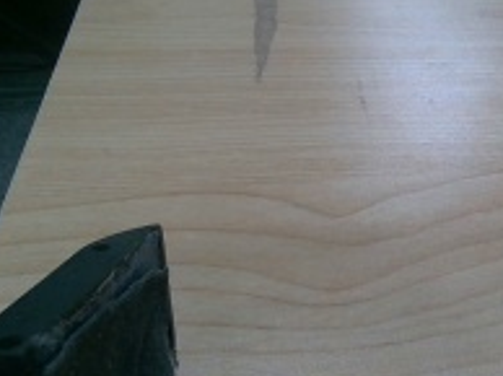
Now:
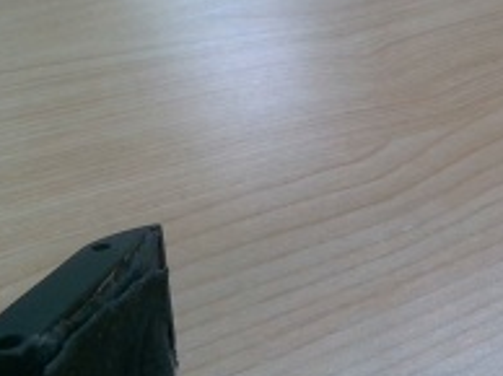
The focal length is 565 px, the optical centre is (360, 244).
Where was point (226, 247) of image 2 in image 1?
out of view
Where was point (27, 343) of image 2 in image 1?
on the gripper
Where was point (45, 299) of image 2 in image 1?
on the gripper
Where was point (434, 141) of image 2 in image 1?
out of view
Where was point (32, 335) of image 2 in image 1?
on the gripper
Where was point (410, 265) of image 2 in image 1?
out of view
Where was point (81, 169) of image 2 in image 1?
out of view
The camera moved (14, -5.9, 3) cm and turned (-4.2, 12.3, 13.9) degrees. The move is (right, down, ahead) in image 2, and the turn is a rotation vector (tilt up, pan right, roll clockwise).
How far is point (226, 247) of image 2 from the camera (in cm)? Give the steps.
Match in image 1: out of view, so can't triangulate
Estimated depth ~ 16.2 cm
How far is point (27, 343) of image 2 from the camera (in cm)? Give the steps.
Match in image 1: it moves with the camera, so can't triangulate
Estimated depth ~ 6.2 cm
